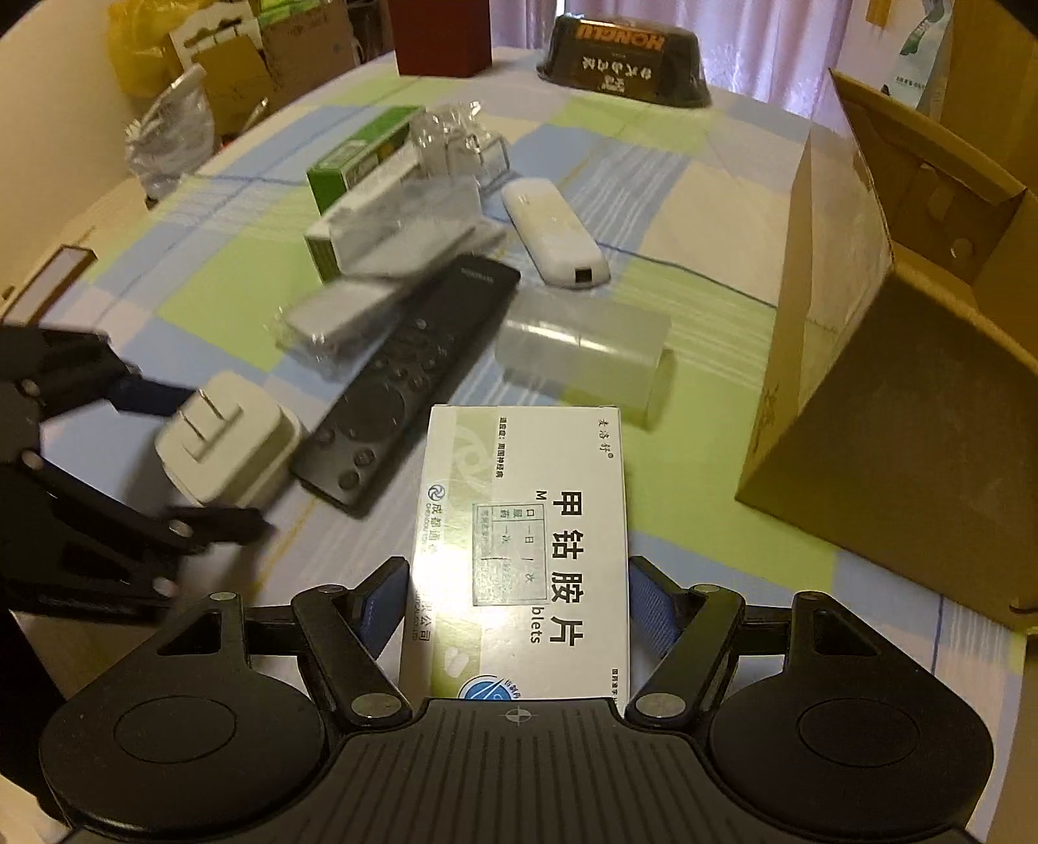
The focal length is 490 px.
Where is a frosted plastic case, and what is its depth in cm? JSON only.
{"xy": [583, 354], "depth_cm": 21.0}
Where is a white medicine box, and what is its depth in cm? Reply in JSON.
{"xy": [527, 537], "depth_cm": 13.1}
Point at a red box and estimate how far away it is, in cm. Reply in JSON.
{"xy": [443, 36], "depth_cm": 41.7}
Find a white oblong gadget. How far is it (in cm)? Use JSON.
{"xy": [554, 230], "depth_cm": 26.8}
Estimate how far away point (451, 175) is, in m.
0.28
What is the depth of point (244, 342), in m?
0.25
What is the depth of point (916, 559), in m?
0.16
